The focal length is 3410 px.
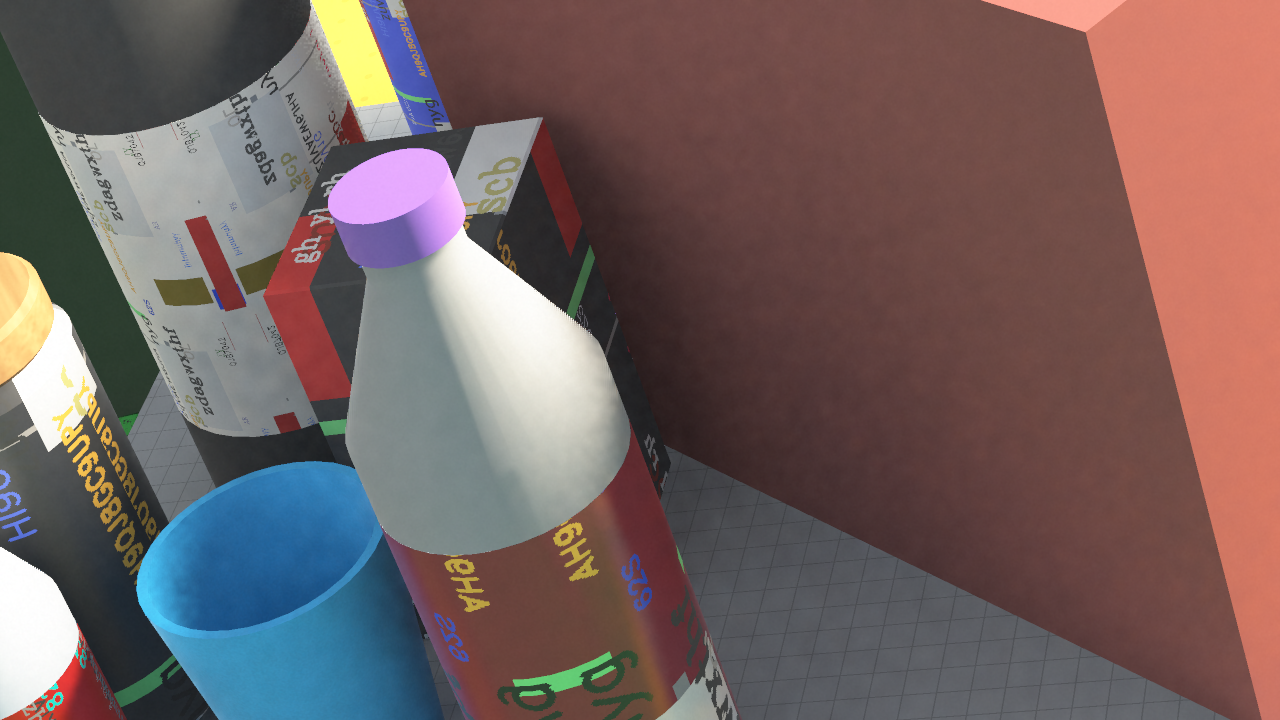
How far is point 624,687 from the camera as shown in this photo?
0.857m

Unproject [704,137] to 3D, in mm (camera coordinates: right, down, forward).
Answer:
(17, -60, 922)

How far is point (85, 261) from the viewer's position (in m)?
2.813

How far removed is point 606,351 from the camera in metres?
1.005

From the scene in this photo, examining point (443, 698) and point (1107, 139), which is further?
point (443, 698)

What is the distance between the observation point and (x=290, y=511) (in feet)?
3.125

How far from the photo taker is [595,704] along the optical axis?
2.810 feet

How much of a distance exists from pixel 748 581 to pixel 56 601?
0.663 ft

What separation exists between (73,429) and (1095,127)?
1.059 ft

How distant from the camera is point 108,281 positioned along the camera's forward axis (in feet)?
9.267

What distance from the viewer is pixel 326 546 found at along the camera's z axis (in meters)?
0.957

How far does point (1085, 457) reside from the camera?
869 millimetres

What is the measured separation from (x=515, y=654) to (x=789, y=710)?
12.5 cm

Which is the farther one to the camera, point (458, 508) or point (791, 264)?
point (791, 264)

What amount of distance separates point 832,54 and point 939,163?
0.039 m

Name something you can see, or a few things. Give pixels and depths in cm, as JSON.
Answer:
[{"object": "bottle", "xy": [510, 475], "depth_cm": 81.4}]

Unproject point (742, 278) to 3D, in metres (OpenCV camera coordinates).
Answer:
(0.029, -0.023, 0.953)

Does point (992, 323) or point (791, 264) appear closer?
point (992, 323)
